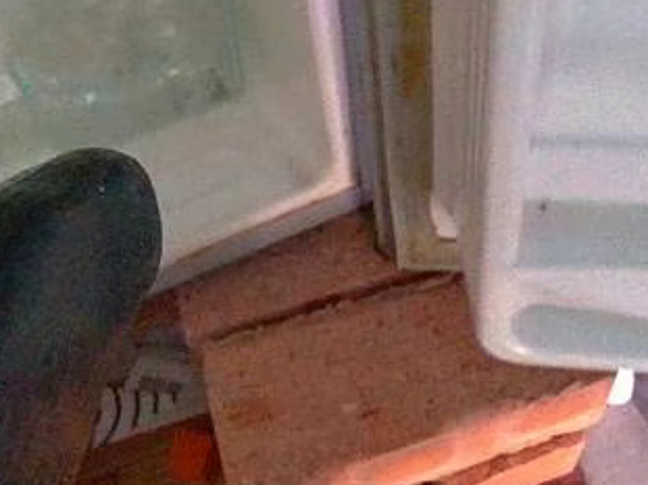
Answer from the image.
Q: How far away does the spot at pixel (421, 265) sit from the point where this was shot in centimetres? Roughly is fine.
A: 43 centimeters or so.
Q: Estimate the camera's range to the spot at pixel (476, 311). Give it in centimetres. Roughly is fine.
A: Around 31 centimeters.
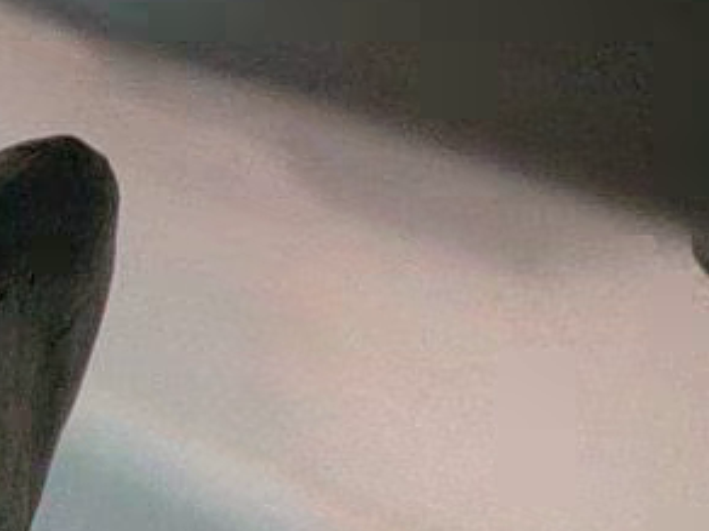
Q: How far away does the spot at pixel (71, 197) sit from the point where this was shot in centimetres? Roughly is fine.
A: 9 centimeters or so.
Q: Estimate the camera's range to the spot at pixel (3, 163). Give it in centimetres. Roughly is fine.
A: Around 9 centimeters.
